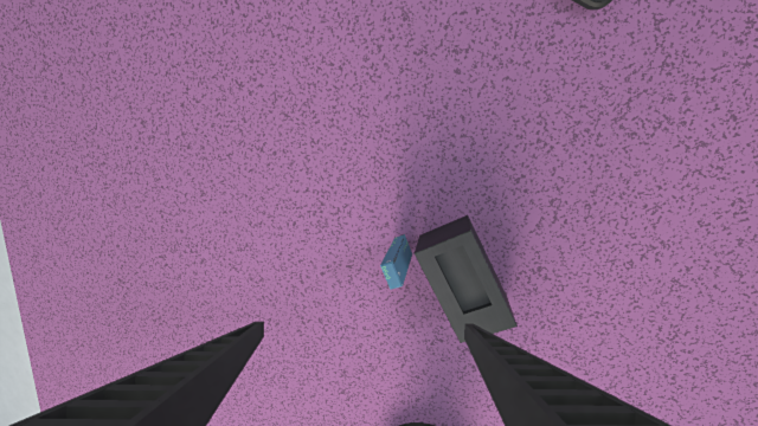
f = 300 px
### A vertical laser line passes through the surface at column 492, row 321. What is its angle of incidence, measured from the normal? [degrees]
0

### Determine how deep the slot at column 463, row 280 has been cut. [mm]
4

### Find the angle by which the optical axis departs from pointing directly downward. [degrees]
19

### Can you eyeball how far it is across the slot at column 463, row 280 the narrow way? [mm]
20

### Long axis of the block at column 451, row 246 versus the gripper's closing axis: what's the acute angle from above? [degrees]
61

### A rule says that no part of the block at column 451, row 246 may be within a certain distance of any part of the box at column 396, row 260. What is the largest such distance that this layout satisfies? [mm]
11

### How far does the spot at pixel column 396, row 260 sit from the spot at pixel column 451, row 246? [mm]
38

